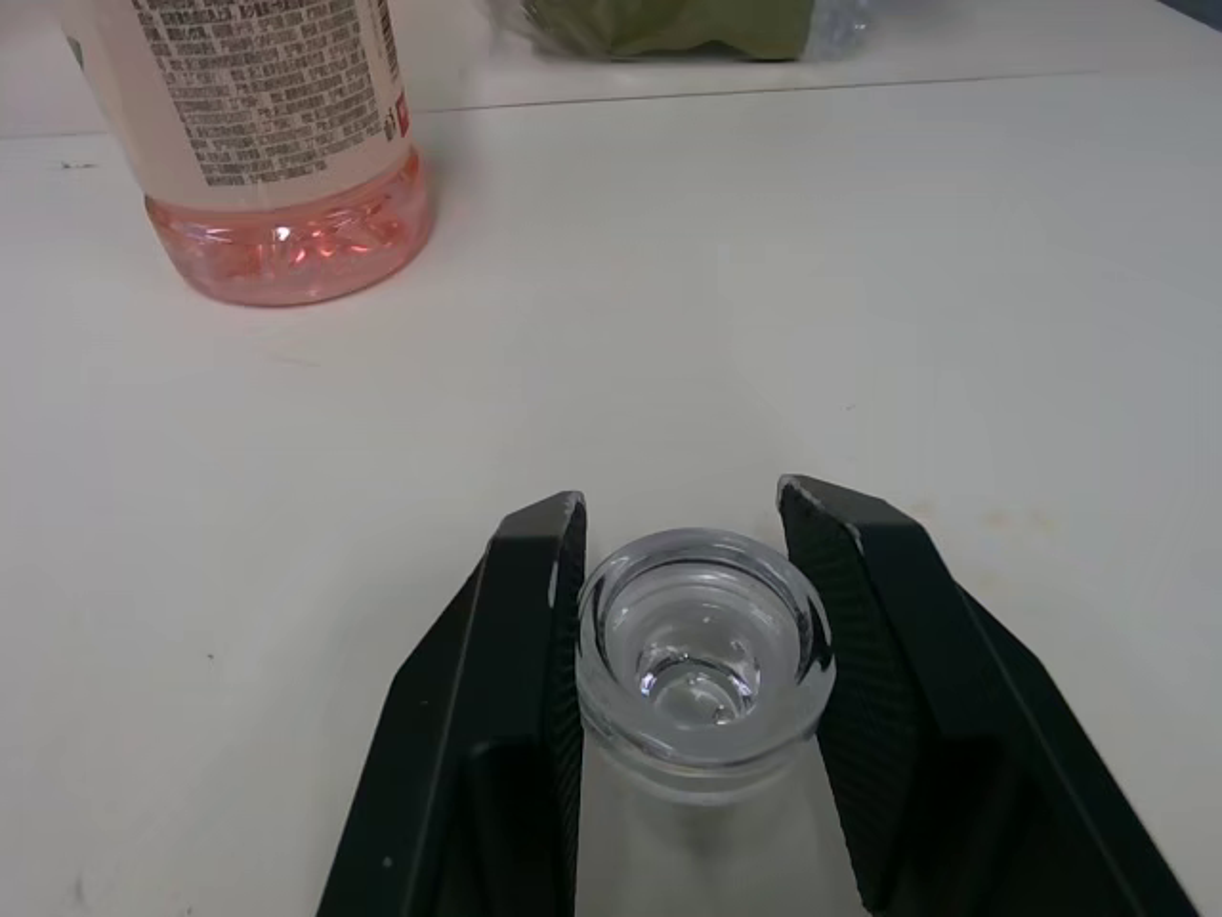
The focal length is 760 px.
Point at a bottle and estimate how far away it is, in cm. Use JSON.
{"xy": [256, 113], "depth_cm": 13.8}
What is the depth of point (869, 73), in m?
0.274
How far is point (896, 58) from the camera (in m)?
0.284
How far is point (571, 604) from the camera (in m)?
0.080
